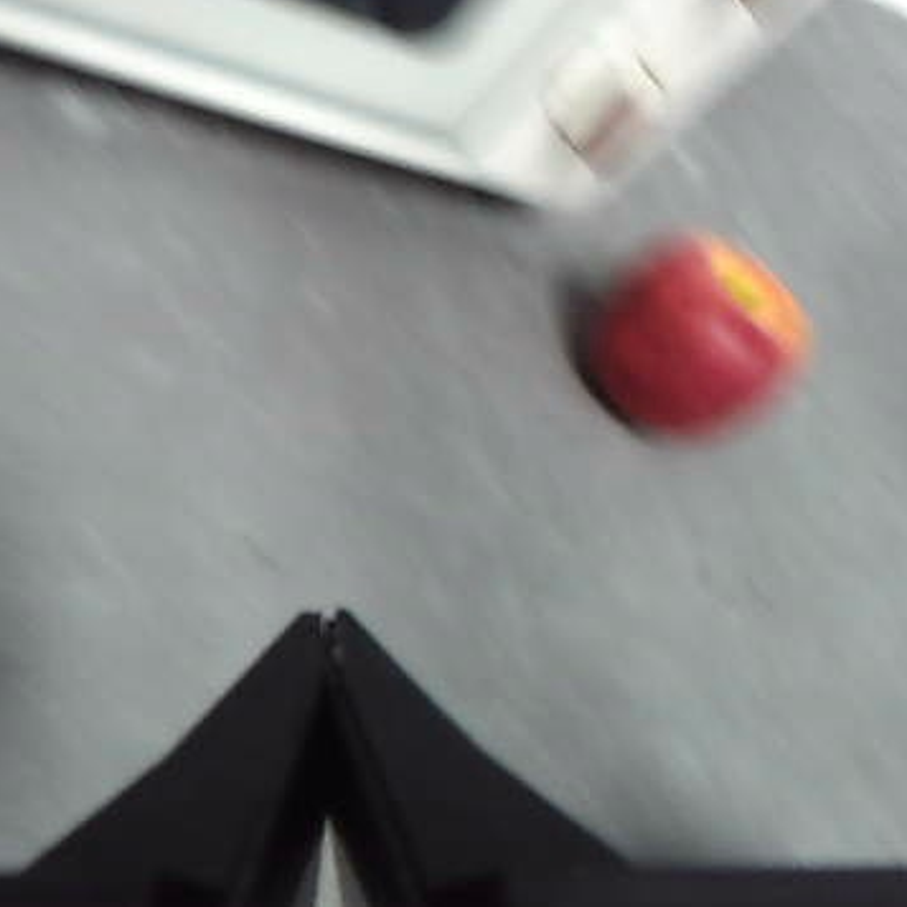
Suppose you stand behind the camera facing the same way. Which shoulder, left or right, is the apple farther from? left
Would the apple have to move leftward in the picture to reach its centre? yes
